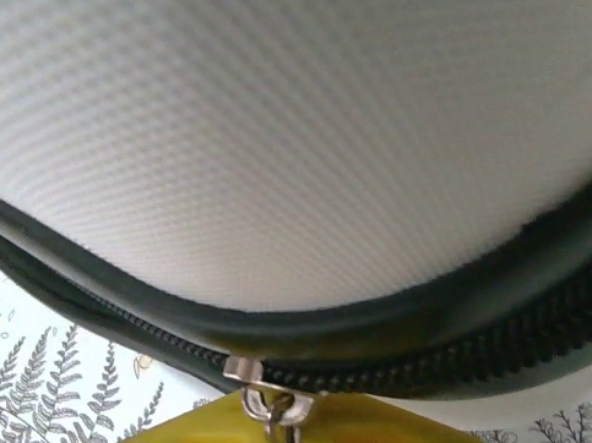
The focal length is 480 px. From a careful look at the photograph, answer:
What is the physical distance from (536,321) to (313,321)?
2.9 cm

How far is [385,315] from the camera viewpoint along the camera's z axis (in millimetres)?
62

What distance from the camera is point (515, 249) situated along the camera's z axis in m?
0.061

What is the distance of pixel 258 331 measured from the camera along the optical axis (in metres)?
0.065

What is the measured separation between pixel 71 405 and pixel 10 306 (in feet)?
0.308

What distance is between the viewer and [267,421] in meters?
0.070

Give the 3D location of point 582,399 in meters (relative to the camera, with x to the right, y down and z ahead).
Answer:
(0.083, 0.051, 0.138)

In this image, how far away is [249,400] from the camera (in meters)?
0.071

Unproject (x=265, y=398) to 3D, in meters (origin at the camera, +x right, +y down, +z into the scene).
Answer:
(-0.005, 0.026, 0.071)

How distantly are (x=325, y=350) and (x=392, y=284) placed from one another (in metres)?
0.013

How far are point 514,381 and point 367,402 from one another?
2.4cm

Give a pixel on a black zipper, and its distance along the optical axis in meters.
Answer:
(465, 349), 0.064 meters

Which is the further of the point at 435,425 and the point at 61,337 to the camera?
the point at 61,337

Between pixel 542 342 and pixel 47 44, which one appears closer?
pixel 47 44

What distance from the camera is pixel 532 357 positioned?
0.206 ft

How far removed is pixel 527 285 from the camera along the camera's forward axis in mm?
61

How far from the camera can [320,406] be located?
3.01 inches

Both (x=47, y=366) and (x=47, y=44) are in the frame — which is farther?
(x=47, y=366)
